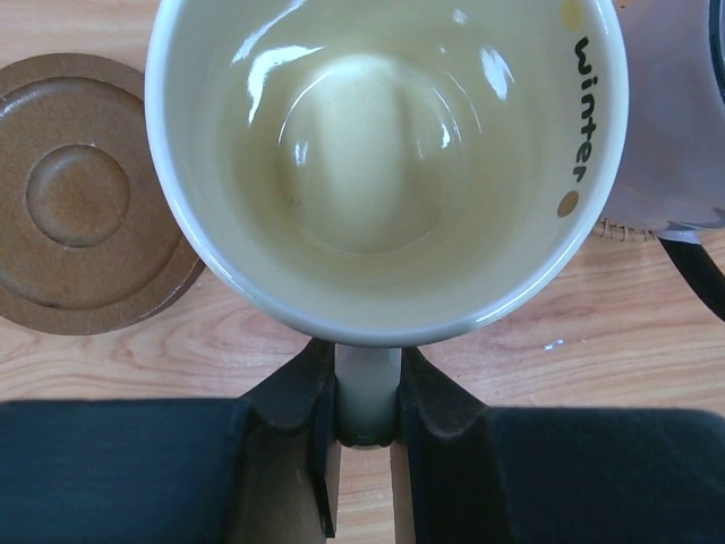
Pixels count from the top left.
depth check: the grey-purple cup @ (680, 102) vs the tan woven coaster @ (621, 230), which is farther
The tan woven coaster lies farther out.
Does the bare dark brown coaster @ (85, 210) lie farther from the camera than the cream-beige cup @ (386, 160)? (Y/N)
Y
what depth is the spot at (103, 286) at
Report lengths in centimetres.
The camera is 17.4cm from the spot at (103, 286).
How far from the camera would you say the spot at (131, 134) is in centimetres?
Somewhere near 17.3cm.
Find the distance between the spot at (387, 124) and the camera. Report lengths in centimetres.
That's 12.8cm.
